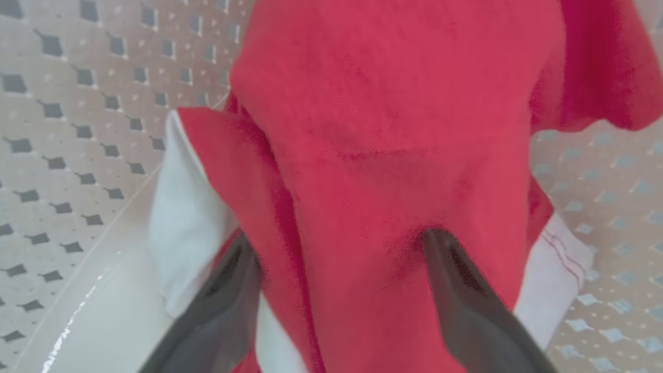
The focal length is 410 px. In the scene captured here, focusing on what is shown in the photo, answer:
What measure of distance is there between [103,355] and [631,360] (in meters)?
0.22

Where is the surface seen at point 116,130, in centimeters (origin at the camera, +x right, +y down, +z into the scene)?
(-8.9, -2.3, 17.4)

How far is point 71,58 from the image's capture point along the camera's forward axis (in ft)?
0.45

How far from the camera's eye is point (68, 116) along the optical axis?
0.15m

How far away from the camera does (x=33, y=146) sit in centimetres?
14.7

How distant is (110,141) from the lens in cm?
17.5

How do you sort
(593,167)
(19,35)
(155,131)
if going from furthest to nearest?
(155,131) → (593,167) → (19,35)

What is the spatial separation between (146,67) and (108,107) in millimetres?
21

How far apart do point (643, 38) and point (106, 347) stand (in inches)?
9.60

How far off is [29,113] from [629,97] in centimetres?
19.2

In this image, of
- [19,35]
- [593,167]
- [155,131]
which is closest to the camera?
[19,35]

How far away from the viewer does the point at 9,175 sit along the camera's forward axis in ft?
0.47

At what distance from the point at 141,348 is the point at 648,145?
0.742 ft

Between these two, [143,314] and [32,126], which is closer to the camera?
[32,126]

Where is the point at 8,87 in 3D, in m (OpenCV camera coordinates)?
(-0.097, -0.030, 0.126)

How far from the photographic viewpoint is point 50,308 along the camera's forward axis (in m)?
0.19

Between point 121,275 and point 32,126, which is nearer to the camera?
point 32,126

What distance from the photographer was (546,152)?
162 mm

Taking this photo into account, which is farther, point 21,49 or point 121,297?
point 121,297

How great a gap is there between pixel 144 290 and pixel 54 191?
0.06m

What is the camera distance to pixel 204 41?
171 mm

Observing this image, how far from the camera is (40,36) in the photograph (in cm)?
12.5

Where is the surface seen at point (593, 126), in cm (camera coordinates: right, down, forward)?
(9.6, -2.2, 14.3)
